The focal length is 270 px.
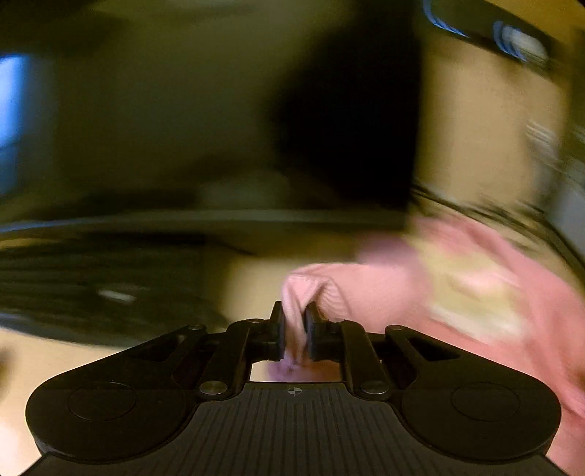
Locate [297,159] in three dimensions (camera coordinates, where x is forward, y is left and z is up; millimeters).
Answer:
(199, -1, 62)

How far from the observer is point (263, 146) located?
0.638ft

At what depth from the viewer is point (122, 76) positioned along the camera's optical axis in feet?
0.524

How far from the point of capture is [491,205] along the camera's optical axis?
413 mm

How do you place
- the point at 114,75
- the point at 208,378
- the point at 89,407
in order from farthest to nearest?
the point at 114,75 > the point at 208,378 > the point at 89,407

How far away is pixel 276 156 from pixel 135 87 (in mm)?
132

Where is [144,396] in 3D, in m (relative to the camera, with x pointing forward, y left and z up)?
(0.051, 0.036, -0.037)

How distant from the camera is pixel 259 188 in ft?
0.691

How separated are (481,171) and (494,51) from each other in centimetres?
21.8

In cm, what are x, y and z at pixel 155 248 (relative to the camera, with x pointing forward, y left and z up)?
(26.0, 14.5, -0.6)

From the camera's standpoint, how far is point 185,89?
17.1 cm

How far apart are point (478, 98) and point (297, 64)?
34.6cm

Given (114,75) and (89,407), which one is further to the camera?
(114,75)

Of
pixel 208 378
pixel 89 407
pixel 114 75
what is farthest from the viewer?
pixel 114 75

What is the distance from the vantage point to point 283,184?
0.209 meters

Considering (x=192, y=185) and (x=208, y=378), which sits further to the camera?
(x=192, y=185)

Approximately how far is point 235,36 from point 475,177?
43.2 centimetres

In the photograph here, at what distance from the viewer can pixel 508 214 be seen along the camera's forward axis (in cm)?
39.6

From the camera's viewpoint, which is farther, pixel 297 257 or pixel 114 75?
pixel 297 257

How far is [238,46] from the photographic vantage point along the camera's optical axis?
0.156 m

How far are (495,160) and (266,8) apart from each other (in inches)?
17.29

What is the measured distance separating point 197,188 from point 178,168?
0.077 feet

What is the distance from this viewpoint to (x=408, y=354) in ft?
0.242
